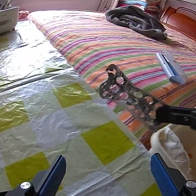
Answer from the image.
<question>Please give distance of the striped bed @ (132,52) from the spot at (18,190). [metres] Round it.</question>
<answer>0.47</answer>
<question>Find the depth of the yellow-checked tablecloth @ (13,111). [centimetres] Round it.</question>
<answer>21</answer>
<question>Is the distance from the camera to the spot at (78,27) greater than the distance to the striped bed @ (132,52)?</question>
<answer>Yes</answer>
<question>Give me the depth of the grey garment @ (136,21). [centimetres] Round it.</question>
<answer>83</answer>
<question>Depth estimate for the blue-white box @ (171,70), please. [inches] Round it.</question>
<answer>14</answer>
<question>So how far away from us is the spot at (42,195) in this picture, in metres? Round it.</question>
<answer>0.06</answer>
